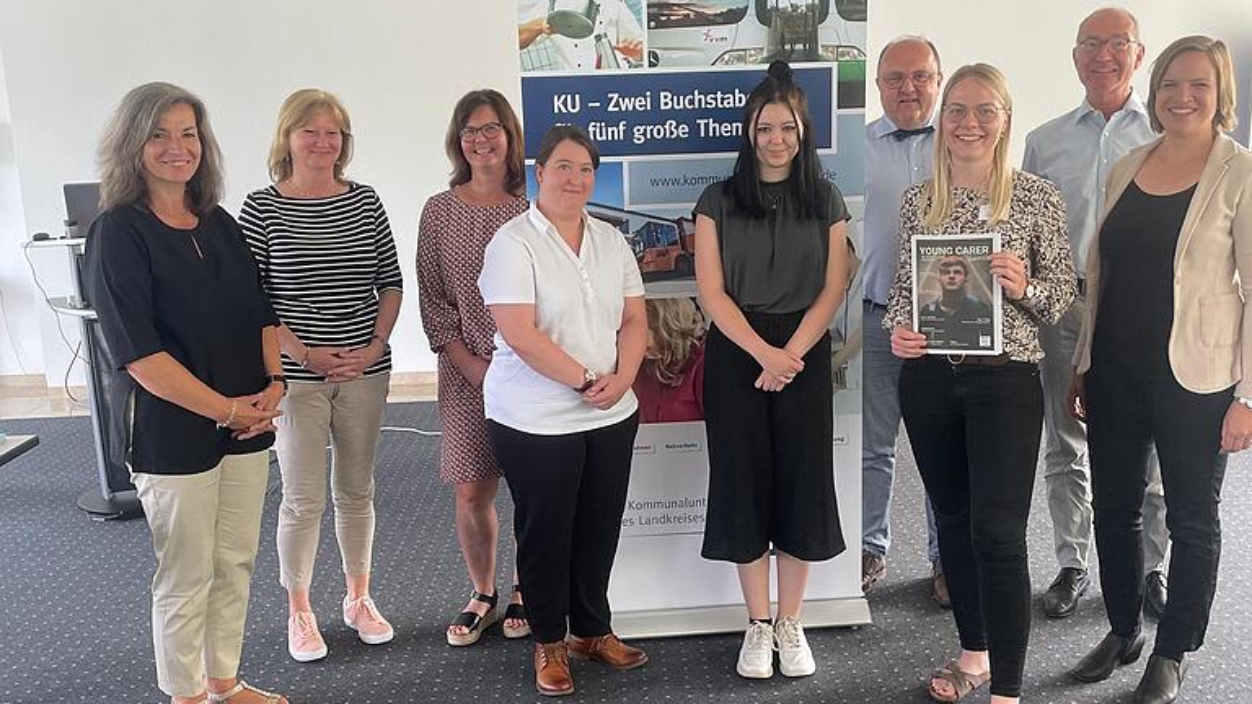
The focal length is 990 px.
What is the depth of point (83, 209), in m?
4.24
